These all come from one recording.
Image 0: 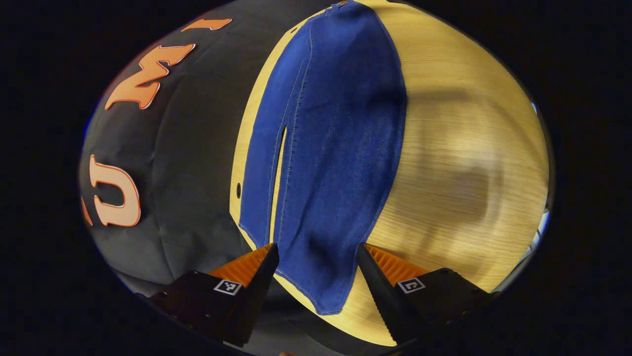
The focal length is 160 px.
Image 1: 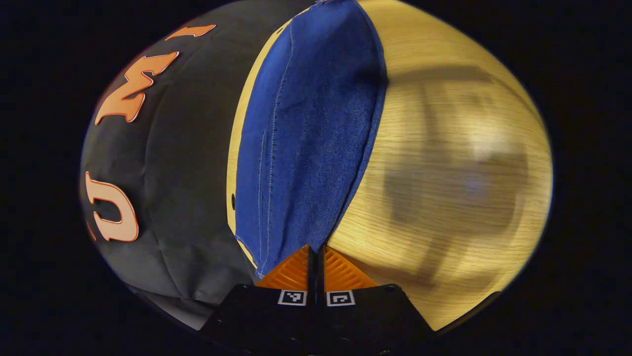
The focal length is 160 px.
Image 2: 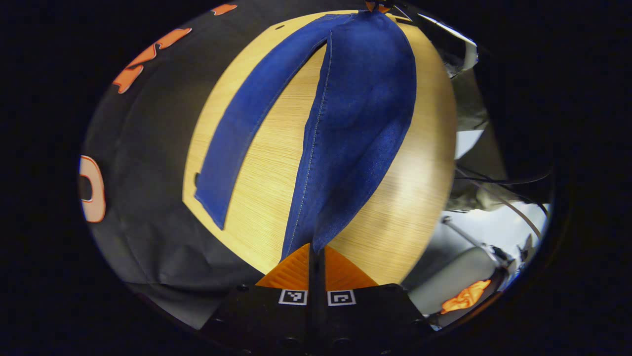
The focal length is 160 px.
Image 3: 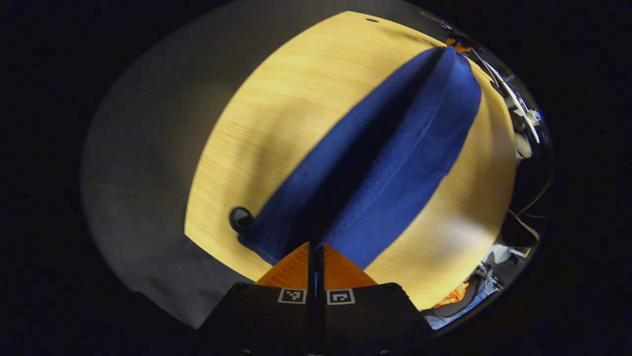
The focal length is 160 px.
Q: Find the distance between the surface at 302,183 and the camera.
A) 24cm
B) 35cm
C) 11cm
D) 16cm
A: A)
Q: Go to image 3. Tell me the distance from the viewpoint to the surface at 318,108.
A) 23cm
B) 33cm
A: A)
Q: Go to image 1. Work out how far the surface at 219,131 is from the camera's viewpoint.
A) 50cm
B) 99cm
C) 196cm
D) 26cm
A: A)
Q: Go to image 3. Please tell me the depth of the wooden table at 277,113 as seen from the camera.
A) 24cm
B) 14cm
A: A)
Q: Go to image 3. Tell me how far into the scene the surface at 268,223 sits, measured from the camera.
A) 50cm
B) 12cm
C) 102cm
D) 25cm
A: D)
